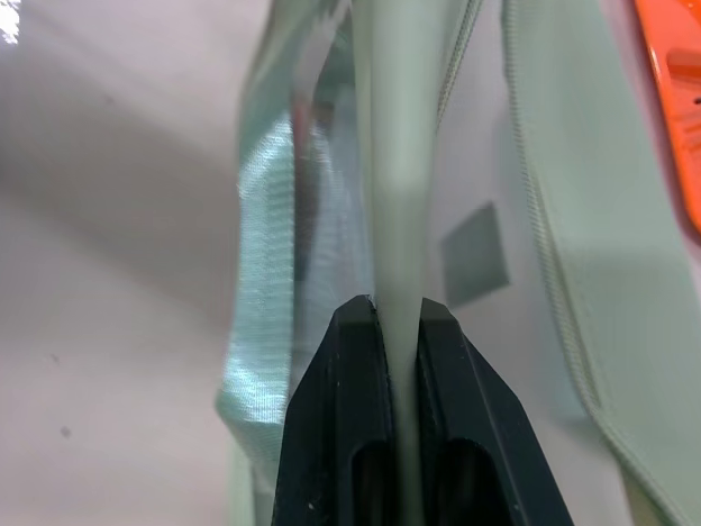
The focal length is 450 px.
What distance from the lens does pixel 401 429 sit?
0.070 meters

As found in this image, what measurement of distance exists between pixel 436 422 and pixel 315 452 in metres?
0.017

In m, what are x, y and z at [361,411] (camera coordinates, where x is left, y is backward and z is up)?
(-0.001, -0.061, -0.021)

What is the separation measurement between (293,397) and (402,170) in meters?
0.039

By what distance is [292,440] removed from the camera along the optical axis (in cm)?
6.2

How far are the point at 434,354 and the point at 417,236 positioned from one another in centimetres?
1.9

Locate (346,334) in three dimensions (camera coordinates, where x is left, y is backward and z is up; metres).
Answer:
(0.001, -0.072, -0.012)

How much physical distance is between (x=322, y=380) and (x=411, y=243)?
2.6 cm

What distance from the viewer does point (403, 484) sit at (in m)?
0.069

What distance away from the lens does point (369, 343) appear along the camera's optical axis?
0.070 m

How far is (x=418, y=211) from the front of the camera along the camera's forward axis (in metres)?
0.073

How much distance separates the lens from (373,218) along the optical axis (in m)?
0.074

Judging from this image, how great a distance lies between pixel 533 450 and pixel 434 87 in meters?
0.058

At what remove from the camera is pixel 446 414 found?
0.062 metres

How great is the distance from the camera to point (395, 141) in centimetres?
7.1

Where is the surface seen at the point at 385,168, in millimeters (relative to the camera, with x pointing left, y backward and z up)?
(-6, -72, 15)

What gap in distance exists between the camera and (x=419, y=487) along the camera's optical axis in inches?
2.70

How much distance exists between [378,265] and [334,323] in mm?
12
